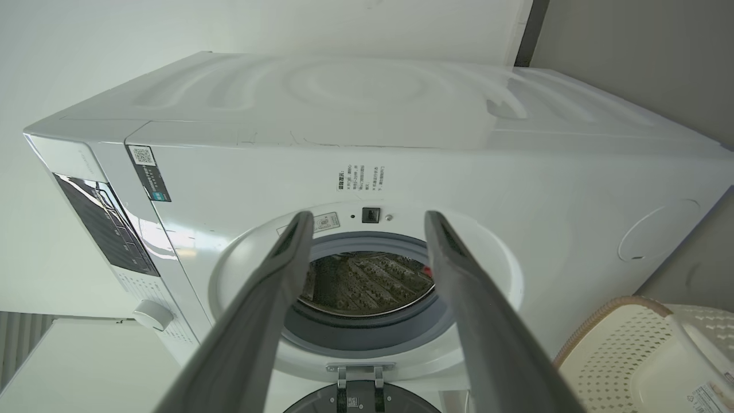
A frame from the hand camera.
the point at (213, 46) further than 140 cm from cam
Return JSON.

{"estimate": false}

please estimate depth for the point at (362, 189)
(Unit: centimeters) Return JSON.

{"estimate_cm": 30.3}

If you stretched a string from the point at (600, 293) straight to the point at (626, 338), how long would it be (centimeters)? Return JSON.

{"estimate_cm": 7.3}

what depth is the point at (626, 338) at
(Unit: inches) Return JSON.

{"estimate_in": 16.4}

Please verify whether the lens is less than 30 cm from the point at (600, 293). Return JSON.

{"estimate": false}

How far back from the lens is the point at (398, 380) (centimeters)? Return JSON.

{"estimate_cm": 60.6}

